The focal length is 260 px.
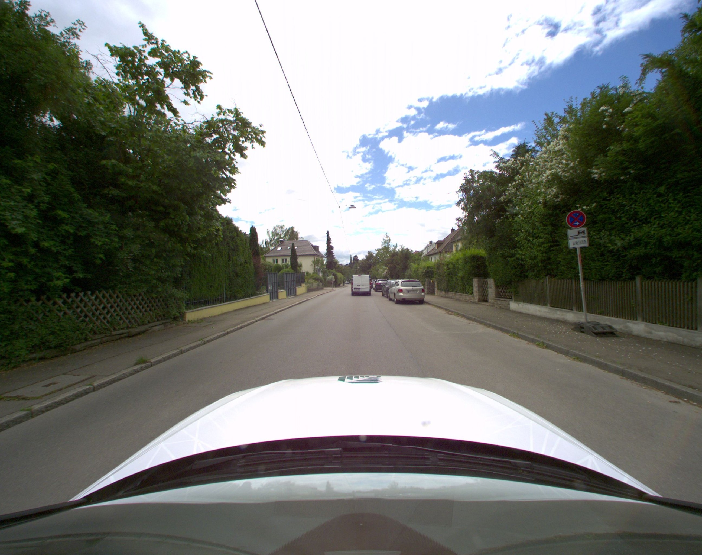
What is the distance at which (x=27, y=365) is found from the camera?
4.59 meters

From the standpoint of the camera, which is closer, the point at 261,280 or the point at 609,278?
the point at 609,278

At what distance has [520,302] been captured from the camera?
381 inches

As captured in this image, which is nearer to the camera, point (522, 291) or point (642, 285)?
point (642, 285)

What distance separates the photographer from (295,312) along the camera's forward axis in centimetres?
1291

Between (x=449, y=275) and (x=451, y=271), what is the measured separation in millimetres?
364

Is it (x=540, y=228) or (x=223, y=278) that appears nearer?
(x=540, y=228)

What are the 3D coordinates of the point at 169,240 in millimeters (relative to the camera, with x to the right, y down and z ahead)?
(-5278, -983, 7436)

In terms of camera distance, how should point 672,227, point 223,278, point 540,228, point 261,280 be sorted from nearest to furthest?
point 672,227 → point 540,228 → point 223,278 → point 261,280

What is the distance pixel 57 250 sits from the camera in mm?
4936

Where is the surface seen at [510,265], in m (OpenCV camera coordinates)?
(5.71, -0.38, 9.74)

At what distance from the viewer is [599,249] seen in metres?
6.27

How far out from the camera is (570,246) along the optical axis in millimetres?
6340

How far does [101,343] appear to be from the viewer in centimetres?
605

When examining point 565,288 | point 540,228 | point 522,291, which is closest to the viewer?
point 565,288

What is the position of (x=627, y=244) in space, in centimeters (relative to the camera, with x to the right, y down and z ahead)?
(579, -67, 559)

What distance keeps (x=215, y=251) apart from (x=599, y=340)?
12526mm

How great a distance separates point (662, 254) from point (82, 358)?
11.3 meters

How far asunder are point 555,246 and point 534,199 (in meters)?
1.60

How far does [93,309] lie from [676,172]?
11.9 metres

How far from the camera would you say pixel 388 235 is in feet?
182

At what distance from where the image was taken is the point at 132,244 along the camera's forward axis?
21.2 ft

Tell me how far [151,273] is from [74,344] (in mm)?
2307
